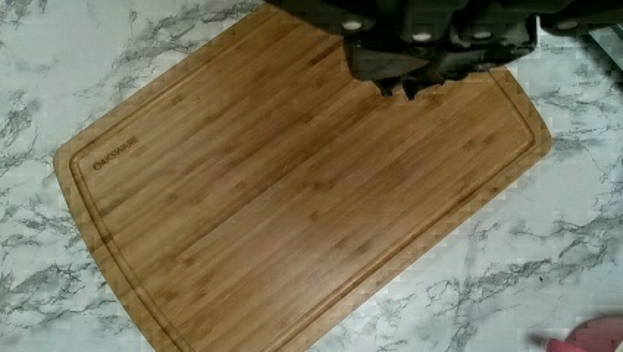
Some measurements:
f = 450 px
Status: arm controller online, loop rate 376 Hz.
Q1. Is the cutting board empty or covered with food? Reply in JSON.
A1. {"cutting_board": "empty"}

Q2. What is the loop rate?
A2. The loop rate is 376 Hz.

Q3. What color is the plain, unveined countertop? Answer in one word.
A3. Veined

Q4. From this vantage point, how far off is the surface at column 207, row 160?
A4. Approximately 43.5 centimetres

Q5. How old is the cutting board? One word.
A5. Unknown

